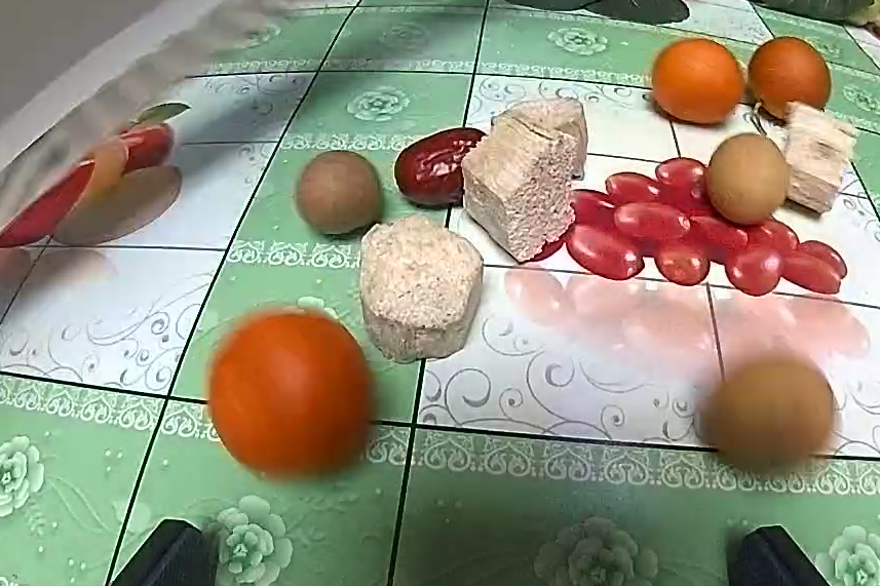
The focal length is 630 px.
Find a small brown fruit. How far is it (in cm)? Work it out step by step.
Pixel: (340, 194)
Edges: (295, 192), (382, 192)
Size in pixels = 382 - 295 = 87 px
Real size ≈ 2.2 cm
Distance from the camera = focal length * real size / size in pixels = 630 * 2.2 / 87 = 15.9 cm
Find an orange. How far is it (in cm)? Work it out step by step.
Pixel: (289, 384)
Edges: (283, 311), (295, 477)
Size in pixels = sqrt((295 - 283)^2 + (477 - 311)^2) = 166 px
Real size ≈ 3.0 cm
Distance from the camera = focal length * real size / size in pixels = 630 * 3.0 / 166 = 11.4 cm
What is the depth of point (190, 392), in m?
0.135
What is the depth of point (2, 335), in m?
0.145
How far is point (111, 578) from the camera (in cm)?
10.9
